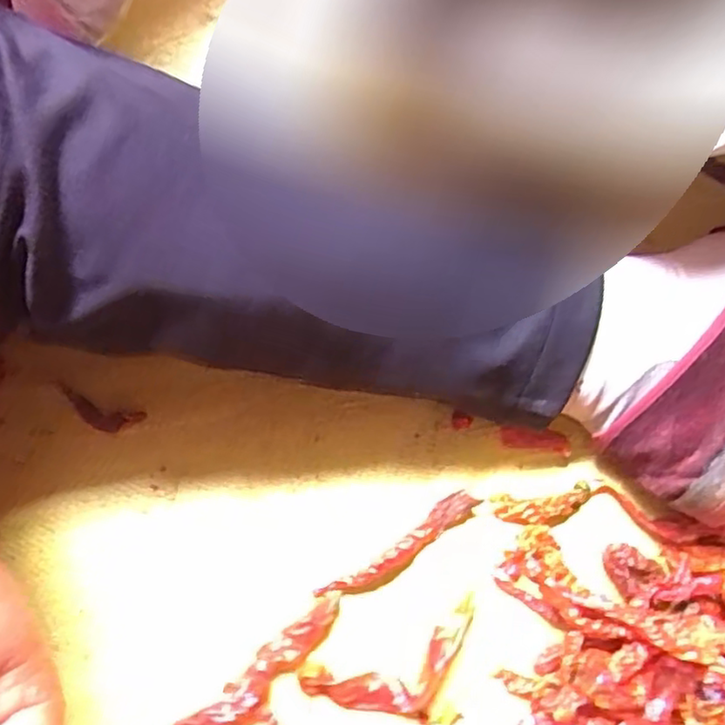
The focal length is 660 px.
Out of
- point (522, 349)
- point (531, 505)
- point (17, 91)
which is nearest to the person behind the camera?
point (17, 91)

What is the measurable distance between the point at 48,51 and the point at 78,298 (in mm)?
93

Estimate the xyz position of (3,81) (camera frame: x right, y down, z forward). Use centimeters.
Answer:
(-12.5, -9.8, 23.0)

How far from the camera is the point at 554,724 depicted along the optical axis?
0.307m

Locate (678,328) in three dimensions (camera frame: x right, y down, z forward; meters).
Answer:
(0.144, -0.015, 0.302)

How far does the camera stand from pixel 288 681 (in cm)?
32.3

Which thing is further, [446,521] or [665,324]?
[446,521]

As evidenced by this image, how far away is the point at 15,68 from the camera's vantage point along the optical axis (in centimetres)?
23.5

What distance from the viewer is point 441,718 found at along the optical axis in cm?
32.0

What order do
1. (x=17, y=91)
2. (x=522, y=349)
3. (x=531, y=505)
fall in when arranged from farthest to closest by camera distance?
(x=531, y=505) > (x=522, y=349) > (x=17, y=91)

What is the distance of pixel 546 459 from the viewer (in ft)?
1.149

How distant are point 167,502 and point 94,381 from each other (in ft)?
0.246

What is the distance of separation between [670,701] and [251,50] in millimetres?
428

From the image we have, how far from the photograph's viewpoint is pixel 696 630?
315 mm

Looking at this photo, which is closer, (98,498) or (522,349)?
(522,349)

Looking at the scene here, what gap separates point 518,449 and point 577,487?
0.115 feet

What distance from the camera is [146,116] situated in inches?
10.04

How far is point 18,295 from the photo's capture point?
25.3cm

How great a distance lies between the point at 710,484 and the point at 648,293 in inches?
3.50

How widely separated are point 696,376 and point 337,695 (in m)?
0.224

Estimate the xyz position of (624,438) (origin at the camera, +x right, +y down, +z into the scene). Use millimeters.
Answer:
(125, 36, 316)

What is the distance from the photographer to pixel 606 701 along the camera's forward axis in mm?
293

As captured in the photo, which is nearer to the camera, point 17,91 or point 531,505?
point 17,91
